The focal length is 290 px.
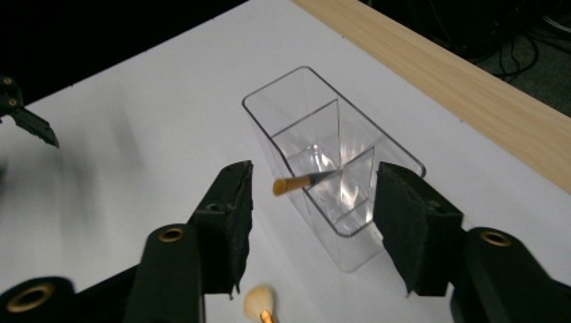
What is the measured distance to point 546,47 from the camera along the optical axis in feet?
4.041

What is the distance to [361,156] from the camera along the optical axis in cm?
19.9

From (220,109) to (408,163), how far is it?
0.262 meters

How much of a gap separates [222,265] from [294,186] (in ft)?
0.309

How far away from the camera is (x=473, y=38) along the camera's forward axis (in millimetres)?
1210

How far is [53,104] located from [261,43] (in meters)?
0.332

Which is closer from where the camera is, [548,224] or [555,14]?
[548,224]

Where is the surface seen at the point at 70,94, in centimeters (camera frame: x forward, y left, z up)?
(44.9, 33.1, 10.3)

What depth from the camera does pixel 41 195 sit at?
34.8 cm

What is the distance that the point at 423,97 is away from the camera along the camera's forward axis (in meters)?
0.325

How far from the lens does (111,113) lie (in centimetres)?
40.9

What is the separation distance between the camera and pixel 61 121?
16.47 inches

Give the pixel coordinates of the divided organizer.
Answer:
(323, 167)

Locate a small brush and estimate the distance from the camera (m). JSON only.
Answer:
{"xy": [303, 182], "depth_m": 0.179}

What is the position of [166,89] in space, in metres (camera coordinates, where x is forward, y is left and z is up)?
(0.418, 0.170, 0.103)

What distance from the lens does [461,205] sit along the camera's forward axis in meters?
0.251

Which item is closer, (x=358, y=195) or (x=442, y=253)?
(x=442, y=253)

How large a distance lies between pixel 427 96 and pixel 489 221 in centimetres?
15.0

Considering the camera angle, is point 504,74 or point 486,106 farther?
point 504,74
